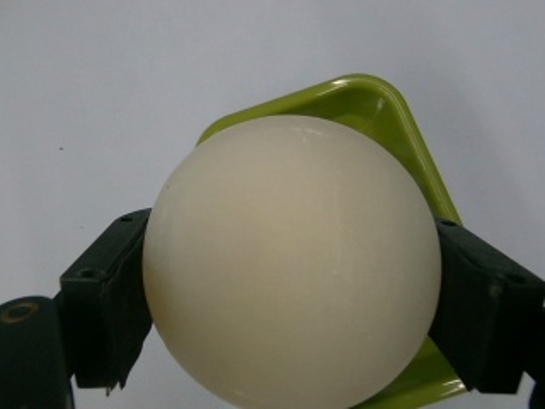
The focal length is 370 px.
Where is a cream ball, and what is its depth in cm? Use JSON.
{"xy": [292, 256], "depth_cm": 6.8}
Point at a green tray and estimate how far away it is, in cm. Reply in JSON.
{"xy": [356, 99], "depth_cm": 16.2}
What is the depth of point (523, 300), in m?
0.064
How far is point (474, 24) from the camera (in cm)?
19.5
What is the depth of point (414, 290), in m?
0.072
